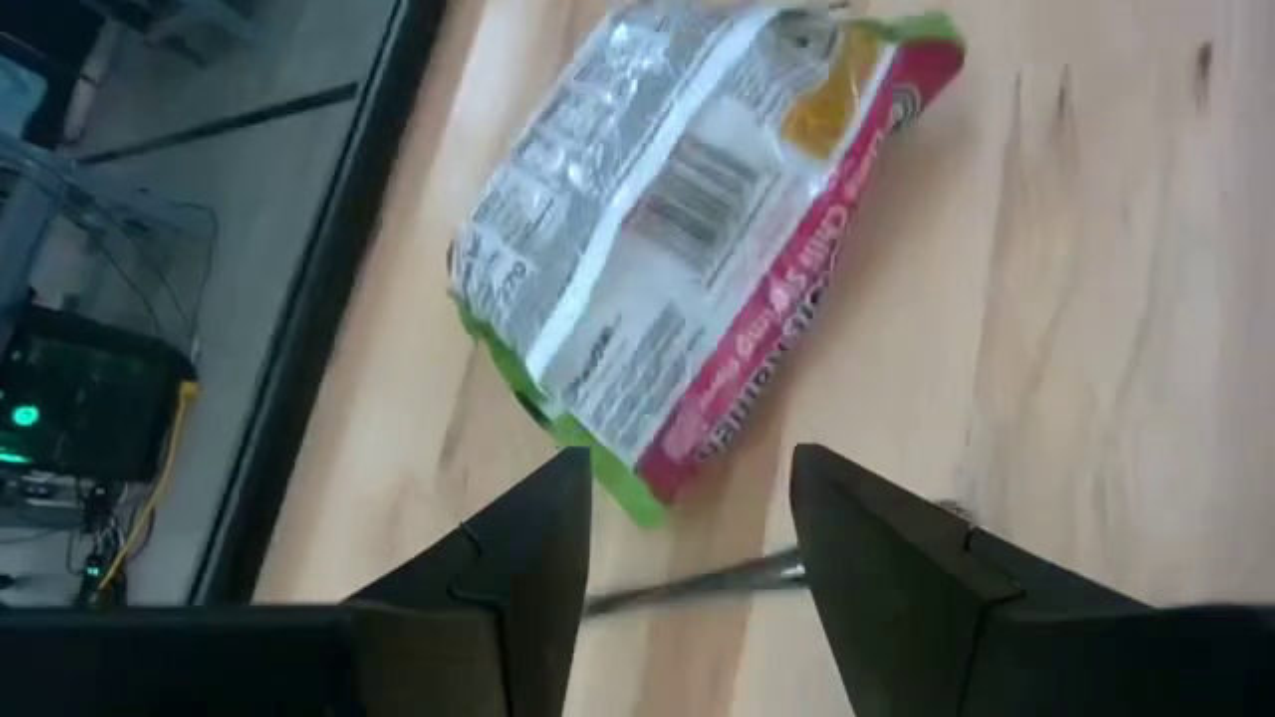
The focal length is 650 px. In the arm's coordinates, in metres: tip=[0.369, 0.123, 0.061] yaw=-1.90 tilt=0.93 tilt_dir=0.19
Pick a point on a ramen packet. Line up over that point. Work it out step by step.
Ramen packet: at (644, 251)
Spot straight below the gripper: (832, 531)
Gap right in the picture ≈ -0.025 m
Gap up in the picture ≈ 0.067 m
Picture right, in the arm's axes = (cos(yaw), sin(yaw)) = (cos(-1.90), sin(-1.90)) = (-0.323, -0.946)
Picture up, in the arm's axes = (-sin(yaw), cos(yaw)) = (0.946, -0.323)
Move = gap right * picture right + gap up * picture up = -0.025 * (-0.323, -0.946) + 0.067 * (0.946, -0.323) = (0.071, 0.002) m
New position = tip + move = (0.369, 0.123) + (0.071, 0.002) = (0.440, 0.125) m
Length of the move = sqrt(0.071^2 + 0.002^2) = 0.071 m
Lined up to begin with (within 0.02 m)? 0.071 >= 0.02, so no
